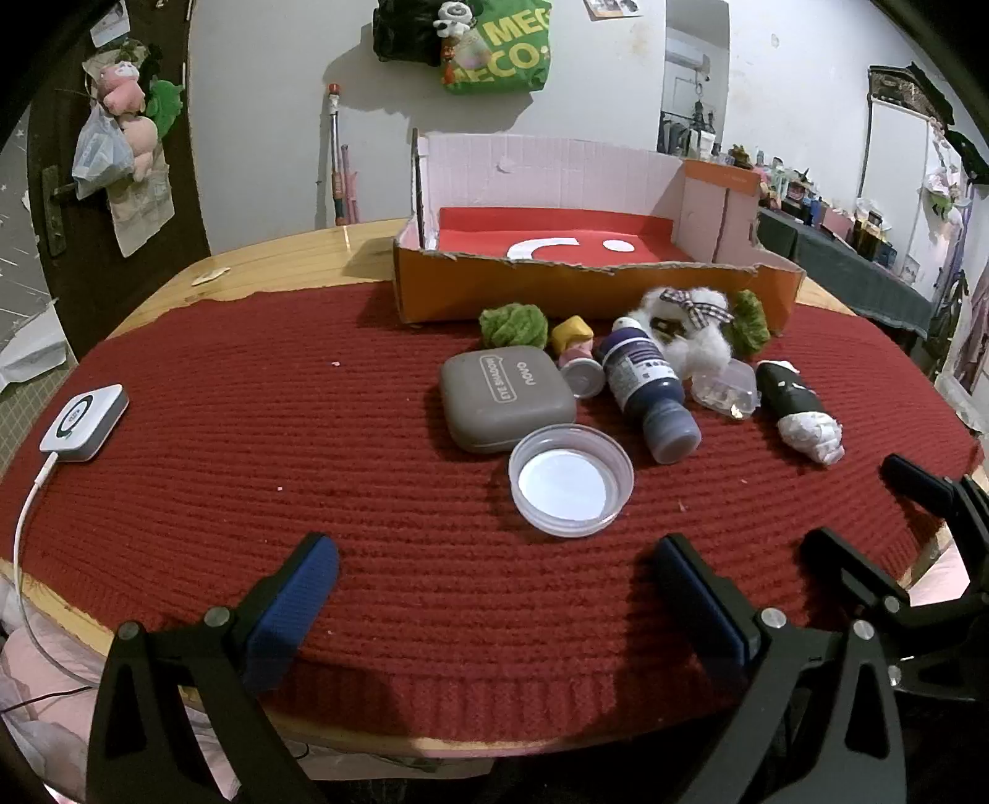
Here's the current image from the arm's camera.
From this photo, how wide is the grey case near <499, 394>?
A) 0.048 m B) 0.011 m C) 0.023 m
A
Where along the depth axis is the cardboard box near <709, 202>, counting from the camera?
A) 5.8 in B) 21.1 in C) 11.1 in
C
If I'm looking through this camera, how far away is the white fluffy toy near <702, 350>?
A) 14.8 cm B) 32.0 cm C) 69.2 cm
A
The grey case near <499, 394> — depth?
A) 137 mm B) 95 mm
A
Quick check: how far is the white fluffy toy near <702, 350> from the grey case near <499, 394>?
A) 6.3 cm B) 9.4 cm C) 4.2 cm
B
